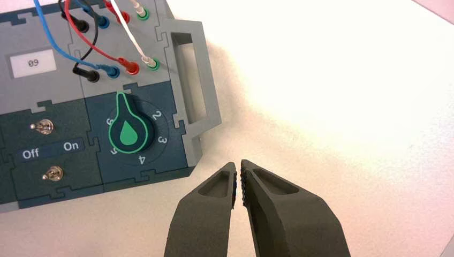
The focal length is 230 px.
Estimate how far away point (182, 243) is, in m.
0.069
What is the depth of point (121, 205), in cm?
34.3
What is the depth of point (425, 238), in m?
0.350
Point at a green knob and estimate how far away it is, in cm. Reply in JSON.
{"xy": [128, 131], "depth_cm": 23.4}
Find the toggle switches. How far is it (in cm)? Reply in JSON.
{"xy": [45, 127], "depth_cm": 25.3}
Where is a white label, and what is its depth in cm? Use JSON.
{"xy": [33, 63], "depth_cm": 25.3}
